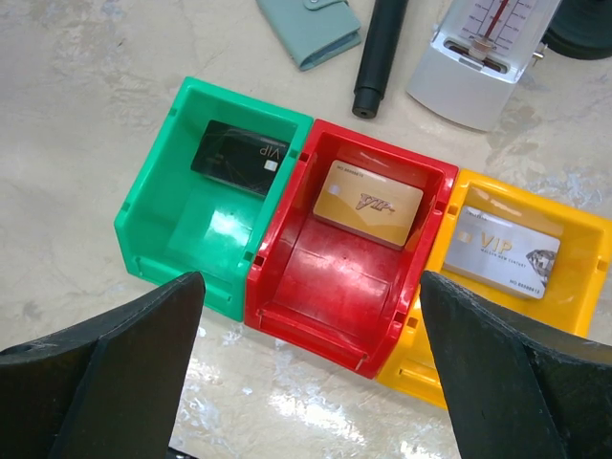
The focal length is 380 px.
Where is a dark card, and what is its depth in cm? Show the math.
Location: (243, 158)
Edge pixels: (230, 183), (248, 131)
Span in pixels = √((248 − 230)² + (183 − 131)²) = 55 px
True span ≈ 5.2 cm
Distance from the camera = focal length × true span ÷ span in pixels = 380 × 5.2 ÷ 55 = 35.9 cm
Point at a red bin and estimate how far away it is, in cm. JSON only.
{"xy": [330, 291], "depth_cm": 35.4}
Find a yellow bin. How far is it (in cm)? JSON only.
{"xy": [566, 308], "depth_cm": 28.2}
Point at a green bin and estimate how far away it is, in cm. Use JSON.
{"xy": [182, 222], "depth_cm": 38.1}
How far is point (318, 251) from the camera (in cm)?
36.2
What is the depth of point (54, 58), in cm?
43.3
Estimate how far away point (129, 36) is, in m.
0.429
